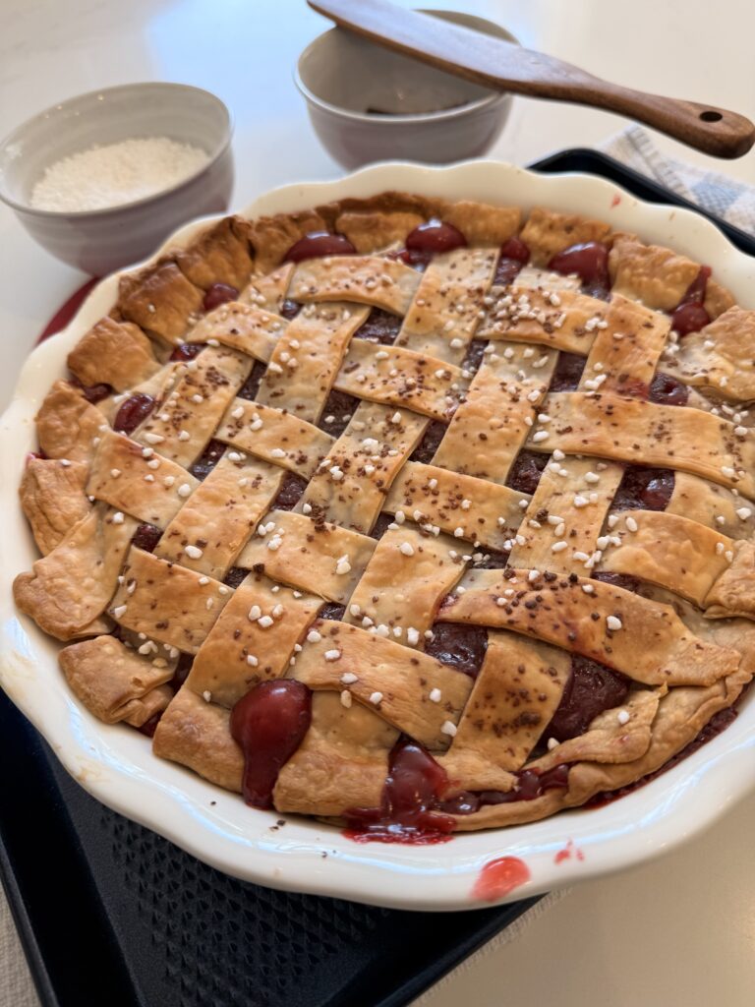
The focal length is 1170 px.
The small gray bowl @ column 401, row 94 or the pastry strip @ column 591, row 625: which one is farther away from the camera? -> The small gray bowl
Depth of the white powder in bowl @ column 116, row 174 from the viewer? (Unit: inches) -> 22.8 inches
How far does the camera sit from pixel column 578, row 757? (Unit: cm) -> 37.5 centimeters
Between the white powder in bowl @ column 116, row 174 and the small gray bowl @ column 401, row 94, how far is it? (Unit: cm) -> 15.1 centimeters
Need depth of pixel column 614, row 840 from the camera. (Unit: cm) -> 35.3 centimeters
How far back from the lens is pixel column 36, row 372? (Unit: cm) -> 48.0 centimeters
